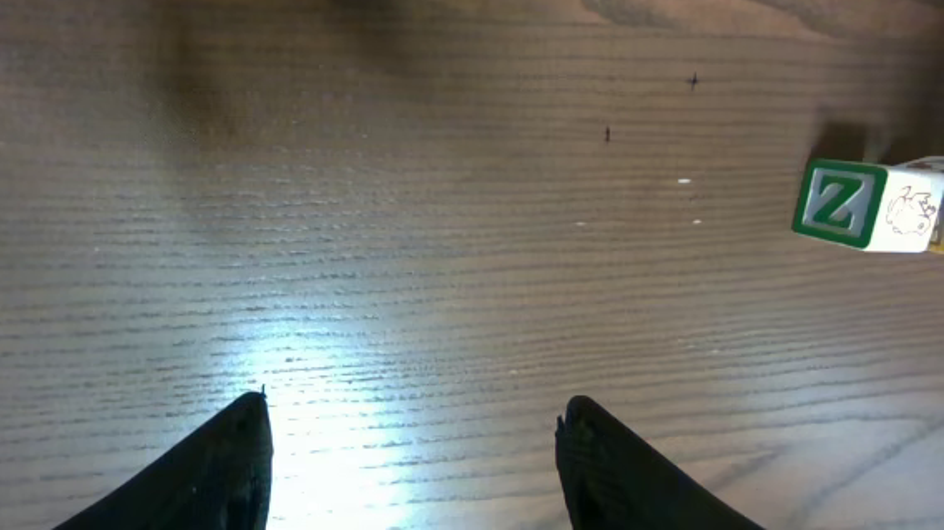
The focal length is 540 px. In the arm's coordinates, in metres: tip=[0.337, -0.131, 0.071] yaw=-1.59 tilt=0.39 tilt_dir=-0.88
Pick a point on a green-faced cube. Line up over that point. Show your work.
Green-faced cube: at (868, 206)
Going straight down, the gripper lands at: (338, 289)
Error right in the image ~ 0.185 m
Error up in the image ~ 0.025 m
Image right, in the arm's axes = (cos(yaw), sin(yaw)) = (cos(-1.59), sin(-1.59)) = (-0.019, -1.000)
Image up, in the arm's axes = (-sin(yaw), cos(yaw)) = (1.000, -0.019)
Move = error right * image right + error up * image up = 0.185 * (-0.019, -1.000) + 0.025 * (1.000, -0.019) = (0.021, -0.185) m
New position = tip + move = (0.337, -0.131) + (0.021, -0.185) = (0.358, -0.316) m
Length of the move = sqrt(0.021**2 + (-0.185)**2) = 0.186 m
Already lined up (within 0.02 m)? 0.186 >= 0.02, so no
